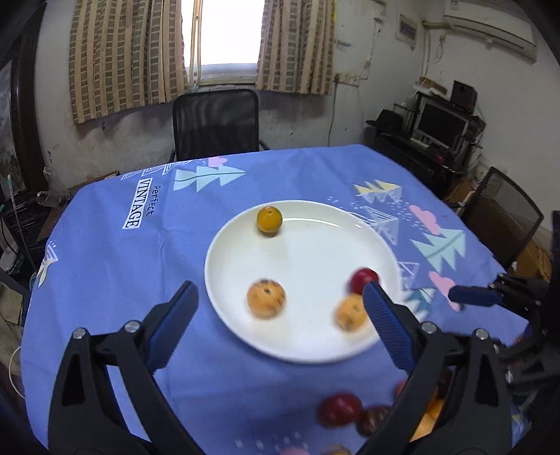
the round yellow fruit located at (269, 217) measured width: 3.8 cm
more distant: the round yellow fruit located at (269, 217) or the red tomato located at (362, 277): The round yellow fruit
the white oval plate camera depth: 32.7 cm
